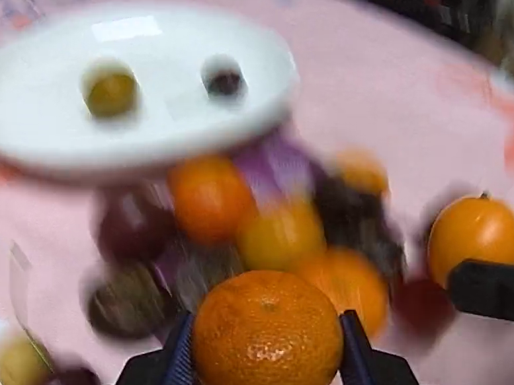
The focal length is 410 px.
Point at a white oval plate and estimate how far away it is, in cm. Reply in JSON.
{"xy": [23, 107], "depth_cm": 26.0}
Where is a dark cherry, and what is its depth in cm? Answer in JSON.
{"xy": [137, 226], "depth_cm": 17.2}
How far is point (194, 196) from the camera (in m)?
0.185
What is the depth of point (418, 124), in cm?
31.4
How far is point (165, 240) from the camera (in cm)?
18.2
